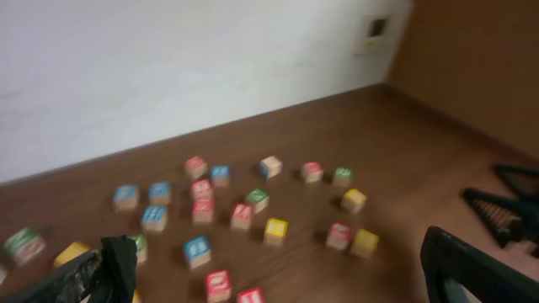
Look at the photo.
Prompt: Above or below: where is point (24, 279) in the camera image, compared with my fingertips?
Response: below

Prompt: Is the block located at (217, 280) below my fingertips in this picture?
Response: yes

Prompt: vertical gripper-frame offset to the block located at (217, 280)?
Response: down by 25.9cm

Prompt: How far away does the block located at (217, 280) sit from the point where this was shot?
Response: about 38.3cm

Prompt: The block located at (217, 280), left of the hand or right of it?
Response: left

